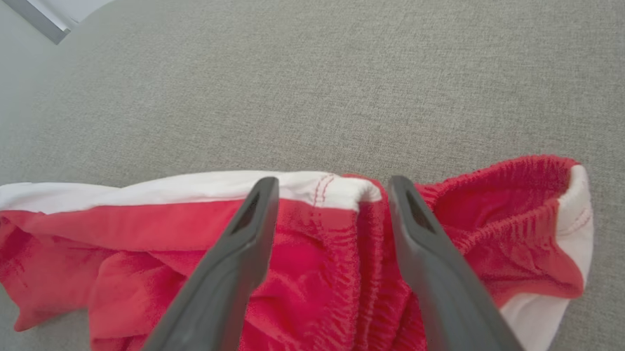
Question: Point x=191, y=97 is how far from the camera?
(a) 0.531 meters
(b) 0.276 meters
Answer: (b) 0.276 meters

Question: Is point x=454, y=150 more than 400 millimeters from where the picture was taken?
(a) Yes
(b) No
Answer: (b) No

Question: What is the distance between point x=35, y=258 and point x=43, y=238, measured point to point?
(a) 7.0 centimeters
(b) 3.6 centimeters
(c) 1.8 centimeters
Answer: (c) 1.8 centimeters

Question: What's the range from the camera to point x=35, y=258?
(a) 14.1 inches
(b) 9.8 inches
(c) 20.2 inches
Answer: (b) 9.8 inches

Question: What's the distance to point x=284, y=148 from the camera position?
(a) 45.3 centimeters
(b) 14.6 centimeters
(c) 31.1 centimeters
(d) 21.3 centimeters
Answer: (d) 21.3 centimeters

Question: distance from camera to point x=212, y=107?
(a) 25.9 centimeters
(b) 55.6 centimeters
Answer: (a) 25.9 centimeters

